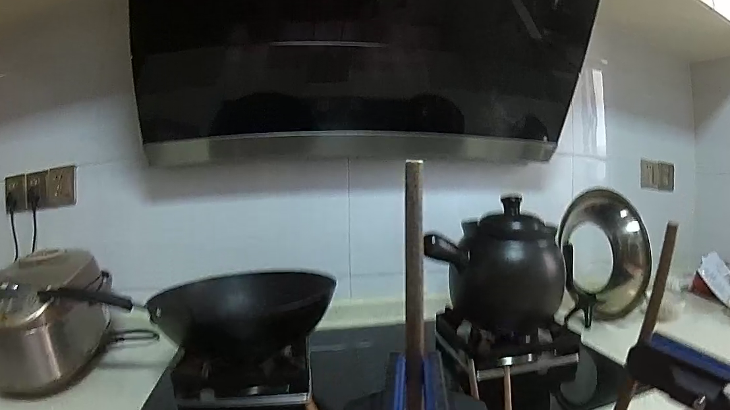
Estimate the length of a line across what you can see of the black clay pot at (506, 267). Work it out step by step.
True size: about 20.6 cm
Edge pixels: (479, 219), (533, 329)
Size in the image = sqrt((533 - 479)^2 + (329 - 219)^2) = 123 px
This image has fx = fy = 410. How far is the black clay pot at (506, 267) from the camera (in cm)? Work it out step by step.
Depth = focal length * true size / size in the image = 410 * 20.6 / 123 = 68.7 cm
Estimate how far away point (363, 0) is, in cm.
58.9
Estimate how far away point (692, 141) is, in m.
1.17
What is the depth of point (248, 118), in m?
0.68
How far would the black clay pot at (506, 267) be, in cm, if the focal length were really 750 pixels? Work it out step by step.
Depth = focal length * true size / size in the image = 750 * 20.6 / 123 = 125.6 cm
